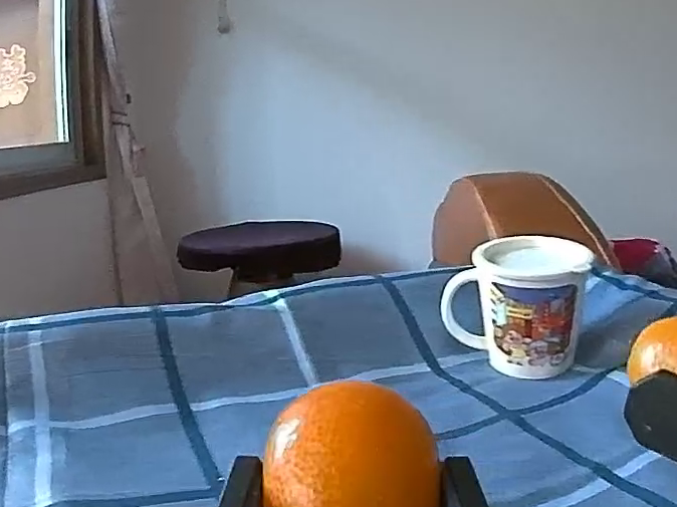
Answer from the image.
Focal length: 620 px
How wide is the mug at pixel [531, 277] from the gripper's point of view? 5 in
Estimate the camera's range to the mug at pixel [531, 277]. Its depth is about 18 in.
